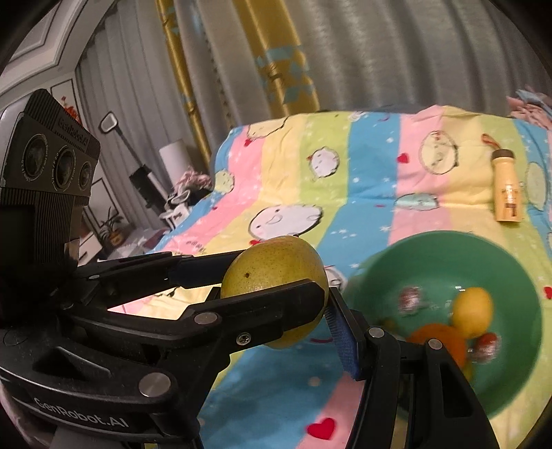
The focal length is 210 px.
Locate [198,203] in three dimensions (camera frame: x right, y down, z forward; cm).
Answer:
(-23.6, -10.1, 62.8)

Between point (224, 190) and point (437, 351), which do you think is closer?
point (437, 351)

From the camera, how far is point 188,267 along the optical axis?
0.388 ft

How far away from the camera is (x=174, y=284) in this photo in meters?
0.116

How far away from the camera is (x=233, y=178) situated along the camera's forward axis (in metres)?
0.643

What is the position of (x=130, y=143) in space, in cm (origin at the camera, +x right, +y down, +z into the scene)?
(-119.9, -77.4, 134.9)

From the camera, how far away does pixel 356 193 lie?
47.1 centimetres

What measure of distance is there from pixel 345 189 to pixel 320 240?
0.181 meters

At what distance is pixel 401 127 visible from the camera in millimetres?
369

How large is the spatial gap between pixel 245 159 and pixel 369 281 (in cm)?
52.9

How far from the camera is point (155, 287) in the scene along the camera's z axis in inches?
4.33

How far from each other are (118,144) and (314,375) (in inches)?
83.20

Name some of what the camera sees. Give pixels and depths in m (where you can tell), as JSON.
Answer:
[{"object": "green bowl", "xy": [431, 256], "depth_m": 0.196}, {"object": "tan bottle", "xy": [505, 187]}, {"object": "lemon", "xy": [473, 311]}, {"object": "bedspread", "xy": [362, 166], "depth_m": 0.436}, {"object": "pear", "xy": [273, 273], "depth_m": 0.088}]

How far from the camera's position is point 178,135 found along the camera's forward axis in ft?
3.829

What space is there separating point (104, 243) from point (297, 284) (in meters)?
2.427

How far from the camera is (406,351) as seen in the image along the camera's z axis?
0.062 m

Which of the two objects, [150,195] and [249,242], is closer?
[249,242]

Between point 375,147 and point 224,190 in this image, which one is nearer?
point 375,147
